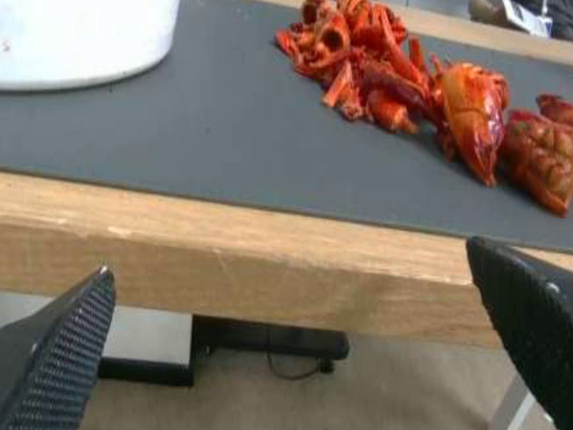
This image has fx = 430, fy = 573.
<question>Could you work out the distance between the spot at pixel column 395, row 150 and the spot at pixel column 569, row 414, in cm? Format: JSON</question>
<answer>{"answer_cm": 13.6}</answer>
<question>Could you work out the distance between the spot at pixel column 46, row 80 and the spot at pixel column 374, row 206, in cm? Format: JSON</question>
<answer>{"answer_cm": 14.6}</answer>
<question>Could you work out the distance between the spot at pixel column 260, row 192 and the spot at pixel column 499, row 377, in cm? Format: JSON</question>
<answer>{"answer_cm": 131.7}</answer>
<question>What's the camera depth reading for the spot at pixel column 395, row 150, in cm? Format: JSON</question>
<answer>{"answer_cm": 20.9}</answer>
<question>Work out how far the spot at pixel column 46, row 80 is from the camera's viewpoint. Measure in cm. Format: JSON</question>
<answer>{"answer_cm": 18.0}</answer>
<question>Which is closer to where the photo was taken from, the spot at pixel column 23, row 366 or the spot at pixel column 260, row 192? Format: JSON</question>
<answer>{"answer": "spot at pixel column 23, row 366"}</answer>
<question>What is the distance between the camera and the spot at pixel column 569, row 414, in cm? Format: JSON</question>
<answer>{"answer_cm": 8.3}</answer>
